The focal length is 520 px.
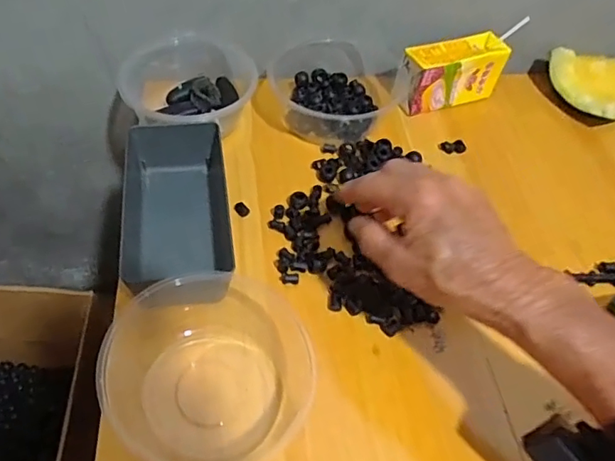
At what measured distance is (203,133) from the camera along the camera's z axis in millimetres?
506

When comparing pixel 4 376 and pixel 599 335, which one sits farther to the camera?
pixel 4 376

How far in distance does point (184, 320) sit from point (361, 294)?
15.0 cm

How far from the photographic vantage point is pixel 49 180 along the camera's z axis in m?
0.74

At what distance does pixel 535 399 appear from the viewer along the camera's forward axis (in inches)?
16.16

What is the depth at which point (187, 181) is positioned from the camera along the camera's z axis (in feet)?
1.69

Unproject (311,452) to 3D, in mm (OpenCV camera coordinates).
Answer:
(1, 156, 367)

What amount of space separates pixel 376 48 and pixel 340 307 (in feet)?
1.11

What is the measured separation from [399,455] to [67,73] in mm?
563

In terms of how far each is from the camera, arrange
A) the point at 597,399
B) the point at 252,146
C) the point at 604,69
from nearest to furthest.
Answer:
1. the point at 597,399
2. the point at 252,146
3. the point at 604,69

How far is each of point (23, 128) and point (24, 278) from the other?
36.9cm

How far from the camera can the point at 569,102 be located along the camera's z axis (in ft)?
2.11

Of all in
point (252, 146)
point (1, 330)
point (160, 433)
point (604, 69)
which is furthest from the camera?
point (1, 330)

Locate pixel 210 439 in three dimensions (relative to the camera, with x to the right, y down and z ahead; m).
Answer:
(-0.070, 0.149, 0.361)

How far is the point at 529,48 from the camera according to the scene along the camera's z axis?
26.23 inches

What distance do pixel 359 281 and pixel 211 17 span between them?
34.6 cm

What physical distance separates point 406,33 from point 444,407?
417 millimetres

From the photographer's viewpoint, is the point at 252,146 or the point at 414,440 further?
the point at 252,146

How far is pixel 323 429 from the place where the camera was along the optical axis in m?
0.38

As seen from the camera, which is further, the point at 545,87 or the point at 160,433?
the point at 545,87

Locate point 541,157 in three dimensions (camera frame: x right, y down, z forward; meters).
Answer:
(0.238, -0.076, 0.598)

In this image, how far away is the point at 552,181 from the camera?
57.9cm

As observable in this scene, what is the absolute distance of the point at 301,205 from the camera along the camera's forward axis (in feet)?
1.67
